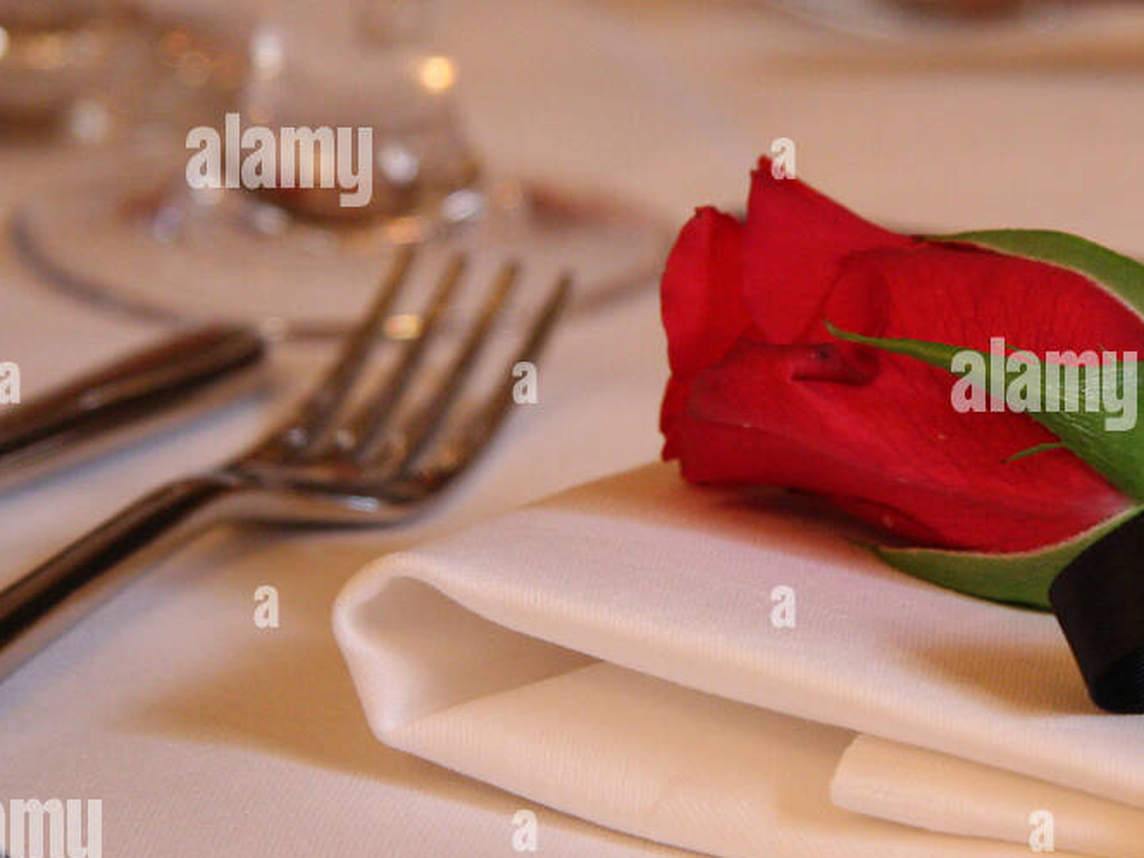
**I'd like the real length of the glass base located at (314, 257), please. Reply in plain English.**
Around 8 cm long.

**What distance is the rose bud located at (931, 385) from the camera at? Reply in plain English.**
The depth is 28 cm.

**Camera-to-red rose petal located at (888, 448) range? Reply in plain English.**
Roughly 28 cm.

